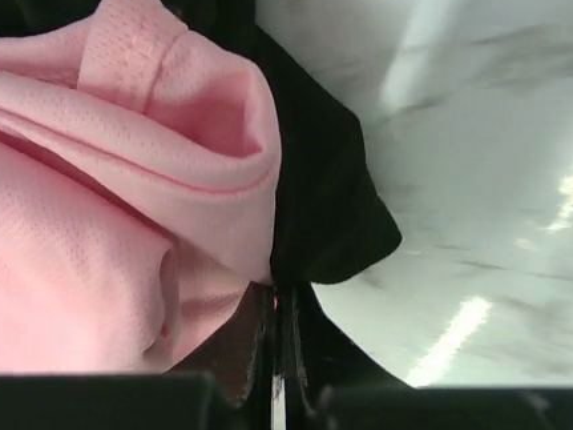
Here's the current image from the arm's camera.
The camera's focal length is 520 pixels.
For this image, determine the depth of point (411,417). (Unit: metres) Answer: 0.032 metres
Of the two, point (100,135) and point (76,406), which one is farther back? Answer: Point (100,135)
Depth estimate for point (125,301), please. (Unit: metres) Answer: 0.118 metres
